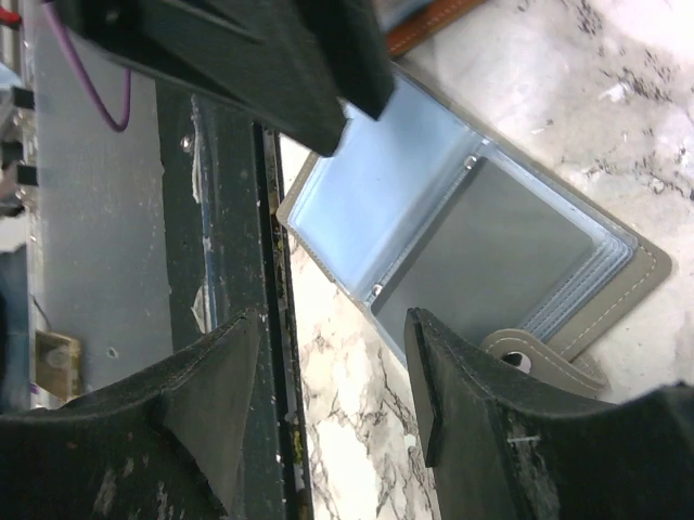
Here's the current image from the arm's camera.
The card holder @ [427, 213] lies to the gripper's right.
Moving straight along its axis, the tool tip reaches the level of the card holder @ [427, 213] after 5.1 centimeters.
